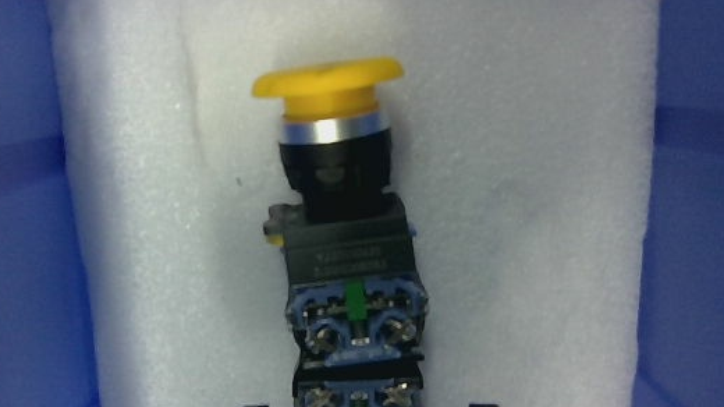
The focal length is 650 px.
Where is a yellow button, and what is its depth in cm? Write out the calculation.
Location: (330, 89)
Endpoints: (325, 64), (332, 117)
Size in the image = √((332 - 325)² + (117 - 64)²) = 53 px
Real size ≈ 1.3 cm
Depth = focal length × real size / size in the image = 650 × 1.3 / 53 = 15.9 cm
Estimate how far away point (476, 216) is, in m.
0.19
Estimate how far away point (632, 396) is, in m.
0.20
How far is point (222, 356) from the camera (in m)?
0.20
